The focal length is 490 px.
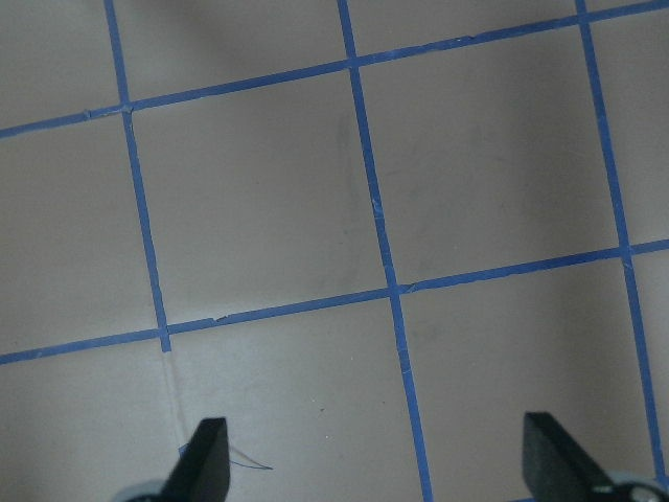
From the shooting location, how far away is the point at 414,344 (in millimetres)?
502

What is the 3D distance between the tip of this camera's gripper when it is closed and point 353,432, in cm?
37.0

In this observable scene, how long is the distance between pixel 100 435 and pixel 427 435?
13.61 inches

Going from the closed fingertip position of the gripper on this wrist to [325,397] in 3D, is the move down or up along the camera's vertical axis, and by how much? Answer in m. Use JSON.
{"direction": "down", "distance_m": 0.095}

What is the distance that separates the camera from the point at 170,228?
511 mm

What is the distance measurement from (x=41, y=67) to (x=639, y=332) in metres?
0.680

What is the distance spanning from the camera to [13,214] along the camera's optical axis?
1.698 feet

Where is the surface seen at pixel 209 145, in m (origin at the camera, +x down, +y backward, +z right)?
(-0.110, -0.507, -0.133)

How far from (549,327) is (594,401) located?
0.088 metres

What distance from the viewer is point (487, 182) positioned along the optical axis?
49.5 centimetres

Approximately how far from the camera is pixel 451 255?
19.62 inches

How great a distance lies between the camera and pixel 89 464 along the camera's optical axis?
519 millimetres

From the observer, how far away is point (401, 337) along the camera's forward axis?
1.647 feet

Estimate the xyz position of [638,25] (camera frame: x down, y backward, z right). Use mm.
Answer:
(-227, -486, 304)

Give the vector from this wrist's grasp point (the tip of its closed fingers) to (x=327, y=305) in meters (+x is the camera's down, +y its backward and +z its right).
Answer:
(-0.001, -0.345, -0.021)

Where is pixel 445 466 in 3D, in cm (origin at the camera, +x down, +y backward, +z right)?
(22.3, -50.2, 11.3)

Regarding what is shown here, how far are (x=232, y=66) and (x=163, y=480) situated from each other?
442 millimetres

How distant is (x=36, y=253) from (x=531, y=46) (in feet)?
1.835

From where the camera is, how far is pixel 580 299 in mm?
493

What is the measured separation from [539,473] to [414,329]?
36.9 centimetres

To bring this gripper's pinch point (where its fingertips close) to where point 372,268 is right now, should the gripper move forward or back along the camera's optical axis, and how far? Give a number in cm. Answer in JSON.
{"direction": "forward", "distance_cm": 34.2}

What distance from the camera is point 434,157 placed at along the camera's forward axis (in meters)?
0.497
